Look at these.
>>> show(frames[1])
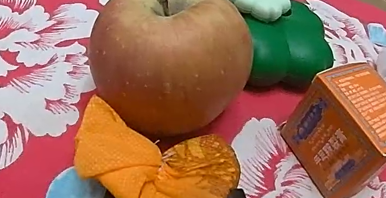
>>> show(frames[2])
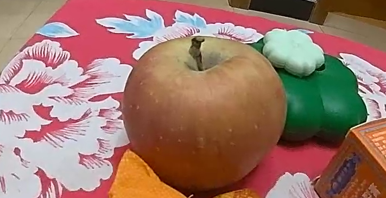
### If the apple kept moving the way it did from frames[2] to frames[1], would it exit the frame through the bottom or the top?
the top

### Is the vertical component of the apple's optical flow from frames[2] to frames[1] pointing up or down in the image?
up

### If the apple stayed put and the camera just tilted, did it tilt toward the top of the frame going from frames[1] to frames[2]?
yes

